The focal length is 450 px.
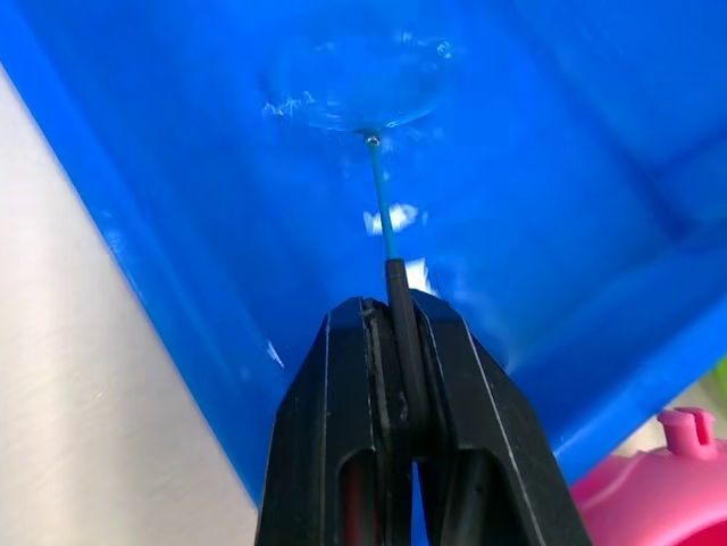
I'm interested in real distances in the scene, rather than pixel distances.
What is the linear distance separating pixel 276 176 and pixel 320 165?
0.059 feet

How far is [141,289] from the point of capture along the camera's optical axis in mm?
95

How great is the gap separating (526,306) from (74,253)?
178mm

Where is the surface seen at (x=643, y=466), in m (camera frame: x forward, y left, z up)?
(0.123, -0.079, -0.055)

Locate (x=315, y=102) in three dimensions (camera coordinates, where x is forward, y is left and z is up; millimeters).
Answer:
(177, 19, 67)

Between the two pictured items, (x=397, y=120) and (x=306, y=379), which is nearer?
(x=306, y=379)

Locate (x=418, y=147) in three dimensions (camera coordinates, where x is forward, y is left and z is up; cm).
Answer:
(18.2, -2.3, 5.0)

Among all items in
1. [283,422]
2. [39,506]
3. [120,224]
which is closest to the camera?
[283,422]

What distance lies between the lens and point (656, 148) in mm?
190

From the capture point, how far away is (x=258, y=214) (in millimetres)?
166

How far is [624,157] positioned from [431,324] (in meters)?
0.17

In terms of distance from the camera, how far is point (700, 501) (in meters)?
0.11

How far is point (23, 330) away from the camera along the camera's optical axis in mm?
160

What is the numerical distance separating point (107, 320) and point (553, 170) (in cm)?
19.1

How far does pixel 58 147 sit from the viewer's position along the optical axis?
99mm

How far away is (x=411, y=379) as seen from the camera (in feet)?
0.22

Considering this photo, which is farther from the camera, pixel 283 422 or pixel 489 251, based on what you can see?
pixel 489 251

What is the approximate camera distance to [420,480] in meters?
0.07

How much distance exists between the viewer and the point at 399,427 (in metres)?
0.06

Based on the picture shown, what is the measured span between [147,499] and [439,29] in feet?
0.71

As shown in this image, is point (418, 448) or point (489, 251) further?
point (489, 251)

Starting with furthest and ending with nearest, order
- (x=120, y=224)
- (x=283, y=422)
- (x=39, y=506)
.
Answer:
1. (x=39, y=506)
2. (x=120, y=224)
3. (x=283, y=422)

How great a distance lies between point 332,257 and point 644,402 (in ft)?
0.35
